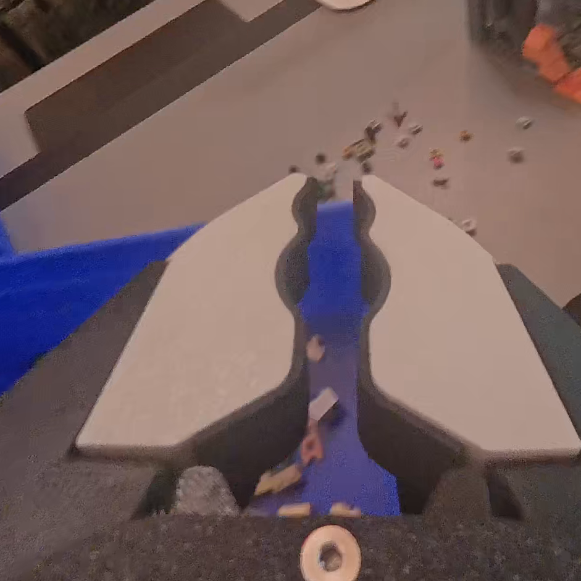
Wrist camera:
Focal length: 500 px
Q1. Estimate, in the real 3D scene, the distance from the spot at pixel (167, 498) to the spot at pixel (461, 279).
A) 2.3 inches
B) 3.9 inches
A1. A

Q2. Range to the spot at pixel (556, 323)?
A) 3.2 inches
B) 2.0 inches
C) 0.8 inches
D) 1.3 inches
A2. A

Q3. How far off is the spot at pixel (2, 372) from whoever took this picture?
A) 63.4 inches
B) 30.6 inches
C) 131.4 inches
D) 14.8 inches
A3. D

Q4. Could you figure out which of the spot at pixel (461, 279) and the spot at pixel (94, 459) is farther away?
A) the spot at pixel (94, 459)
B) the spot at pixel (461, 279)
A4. B

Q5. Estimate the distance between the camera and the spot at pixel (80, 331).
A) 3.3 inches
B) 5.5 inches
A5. A

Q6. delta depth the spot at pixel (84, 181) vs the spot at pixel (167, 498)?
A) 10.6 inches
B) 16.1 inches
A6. B

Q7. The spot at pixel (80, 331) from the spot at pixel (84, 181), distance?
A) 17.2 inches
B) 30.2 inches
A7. A

